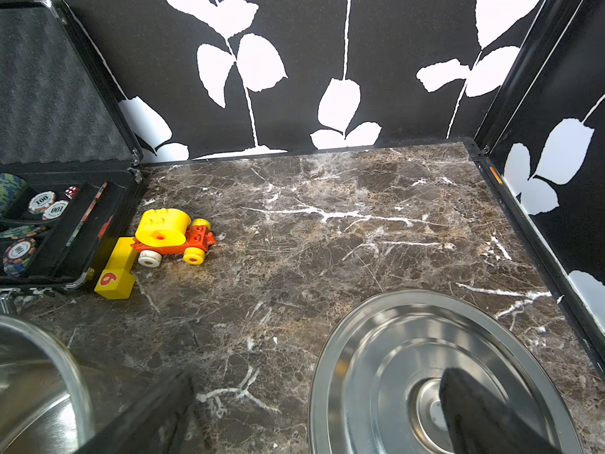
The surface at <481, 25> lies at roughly 38 centimeters from the camera.
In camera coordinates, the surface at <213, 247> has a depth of 39 centimeters.
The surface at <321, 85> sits 44 centimeters from the camera.
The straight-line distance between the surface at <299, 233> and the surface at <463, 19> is 39 centimeters.
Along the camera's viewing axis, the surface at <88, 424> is 14 centimeters out.
